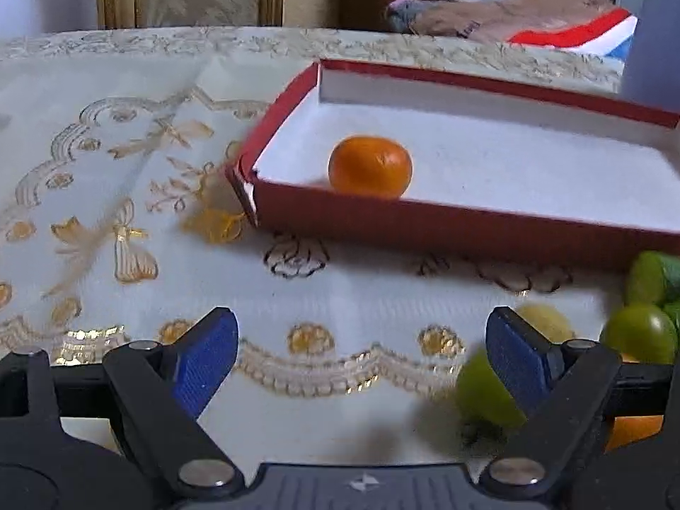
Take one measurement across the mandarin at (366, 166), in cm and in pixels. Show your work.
True size ≈ 4.5 cm
Edges: (328, 163), (412, 170)
Size in the image = √((412 - 328)² + (170 - 163)²) = 84 px
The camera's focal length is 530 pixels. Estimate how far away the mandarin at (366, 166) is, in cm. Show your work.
Depth = focal length × true size / size in the image = 530 × 4.5 / 84 = 28.4 cm
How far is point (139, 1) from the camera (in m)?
0.837
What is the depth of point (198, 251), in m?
0.245
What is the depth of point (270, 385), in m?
0.184
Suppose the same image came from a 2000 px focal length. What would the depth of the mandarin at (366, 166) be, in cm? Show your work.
Depth = focal length × true size / size in the image = 2000 × 4.5 / 84 = 107.1 cm
